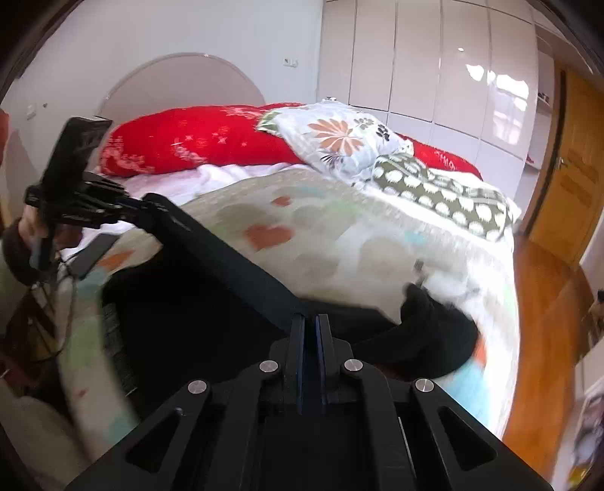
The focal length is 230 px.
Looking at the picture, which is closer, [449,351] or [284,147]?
[449,351]

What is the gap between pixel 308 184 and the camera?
62.3cm

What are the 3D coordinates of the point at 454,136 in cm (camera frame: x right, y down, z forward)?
(122.8, -103.8, 145.3)

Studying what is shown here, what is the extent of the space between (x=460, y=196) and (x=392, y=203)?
18.8 centimetres

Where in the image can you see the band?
(226,260)

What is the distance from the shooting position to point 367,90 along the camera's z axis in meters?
1.748

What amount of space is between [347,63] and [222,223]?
2.340m

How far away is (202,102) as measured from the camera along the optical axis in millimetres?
1310

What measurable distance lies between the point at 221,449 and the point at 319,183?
0.663 metres

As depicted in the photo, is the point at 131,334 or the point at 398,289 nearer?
the point at 131,334

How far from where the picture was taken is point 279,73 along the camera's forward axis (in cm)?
164.8

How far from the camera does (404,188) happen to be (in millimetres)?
561

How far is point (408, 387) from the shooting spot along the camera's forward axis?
68mm

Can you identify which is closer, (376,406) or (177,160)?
(376,406)

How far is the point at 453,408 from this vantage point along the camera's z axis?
0.050 meters

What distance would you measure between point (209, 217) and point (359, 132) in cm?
57.8

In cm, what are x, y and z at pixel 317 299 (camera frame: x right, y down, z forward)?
(1.3, 5.1, 30.2)

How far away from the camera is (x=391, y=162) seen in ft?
1.876

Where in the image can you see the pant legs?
(434,332)
